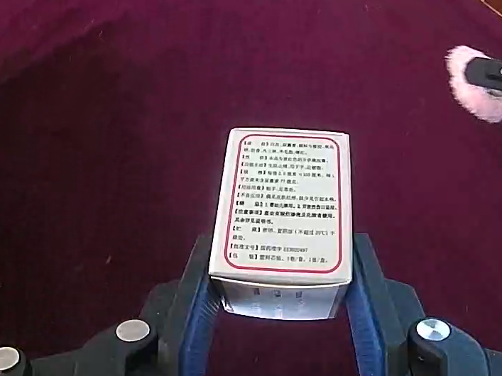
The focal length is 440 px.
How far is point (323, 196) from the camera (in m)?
0.11
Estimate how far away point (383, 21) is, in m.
0.42
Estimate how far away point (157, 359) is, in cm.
7.2
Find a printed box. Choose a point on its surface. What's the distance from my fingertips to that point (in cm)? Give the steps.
Where the fingertips would meet: pixel (277, 253), depth ≈ 13.1 cm
Printed box: pixel (282, 209), depth ≈ 10.5 cm
Ahead = object depth − fingertip depth = 10.5 − 13.1 = -2.6 cm
Right of the fingertips ≈ 0.1 cm
Down from the fingertips ≈ -1.8 cm
Total distance = √(ahead² + right² + down²) = √((-2.6)² + 0.1² + (-1.8)²) = 3.2 cm
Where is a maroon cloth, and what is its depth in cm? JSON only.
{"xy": [149, 85], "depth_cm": 29.6}
